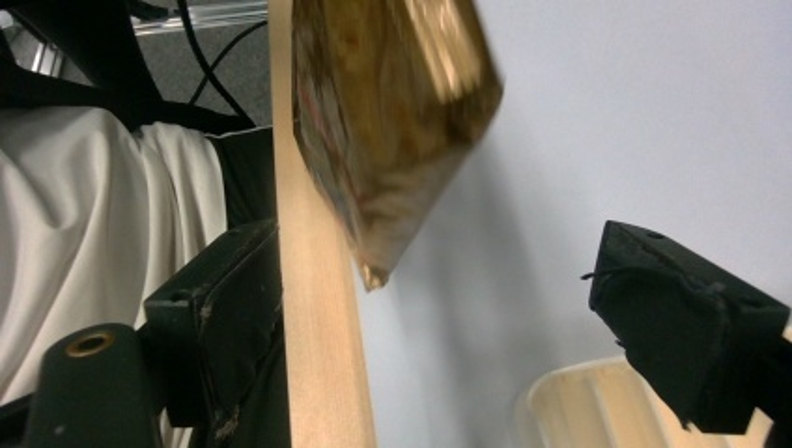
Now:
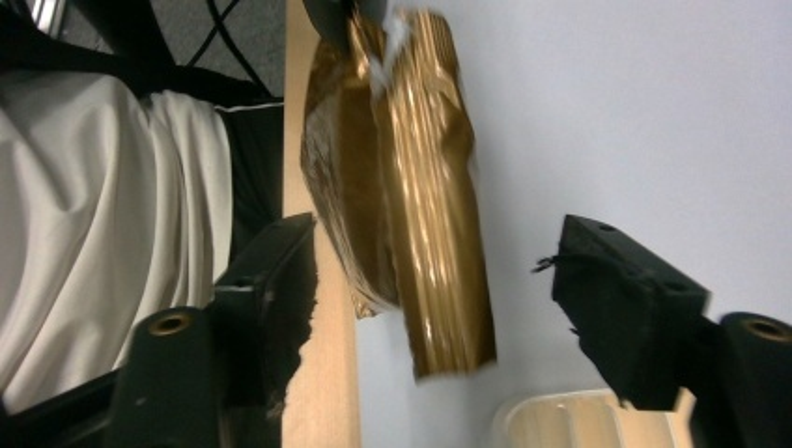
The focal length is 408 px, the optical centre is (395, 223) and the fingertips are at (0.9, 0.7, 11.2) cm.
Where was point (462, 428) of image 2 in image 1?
[486, 420]
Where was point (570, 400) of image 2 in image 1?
[592, 370]
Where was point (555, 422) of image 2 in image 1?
[580, 394]
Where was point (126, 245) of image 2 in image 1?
[119, 259]
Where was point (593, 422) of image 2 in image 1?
[620, 393]
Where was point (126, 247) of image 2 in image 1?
[119, 264]
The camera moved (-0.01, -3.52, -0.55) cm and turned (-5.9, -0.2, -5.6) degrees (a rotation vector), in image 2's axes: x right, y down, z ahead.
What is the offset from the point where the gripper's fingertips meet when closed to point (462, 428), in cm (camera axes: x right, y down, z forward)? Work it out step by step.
Same point in image 1: (486, 420)
Lens distortion: small
Without the rotation = (486, 420) rotated by (5.9, 0.2, 5.6) degrees = (467, 378)
Parallax in y = 378 − 428 = -50 px
Pixels from centre = 378 − 223 = 155 px
Depth = (focal length × move down − pixels from centre × move ahead) / parallax = (408 × (-3.52) − 155 × (-0.55)) / (-50) = (-1436.16 − (-85.25)) / (-50) = -1350.91 / (-50) = 27.0 cm
Right of the camera = (x − centre x) × depth / focal length = (462 − 395) × 27.0 / 408 = 4.4 cm
Down from the camera = (y − centre y) × depth / focal length = (428 − 223) × 27.0 / 408 = 13.6 cm
Offset = (right, down, depth) − fingertips = (4.4, 13.6, 27.0) − (0.9, 0.7, 11.2) = (3.5, 12.9, 15.8) cm
Between the fingers? no
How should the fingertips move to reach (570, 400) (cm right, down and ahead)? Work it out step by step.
Same point in image 1: (592, 370)
Lens distortion: small
Without the rotation = (592, 370) rotated by (5.9, 0.2, 5.6) degrees = (574, 342)
Parallax in y = 342 − 400 = -58 px
Pixels from centre = 342 − 223 = 119 px
Depth = (focal length × move down − pixels from centre × move ahead) / parallax = (408 × (-3.52) − 119 × (-0.55)) / (-58) = (-1436.16 − (-65.45)) / (-58) = -1370.71 / (-58) = 23.6 cm
Right of the camera ≈ 10.3 cm
Down from the camera ≈ 10.4 cm
Offset = (right, down, depth) − fingertips = (10.3, 10.4, 23.6) − (0.9, 0.7, 11.2) = (9.4, 9.7, 12.4) cm
Between the fingers? no
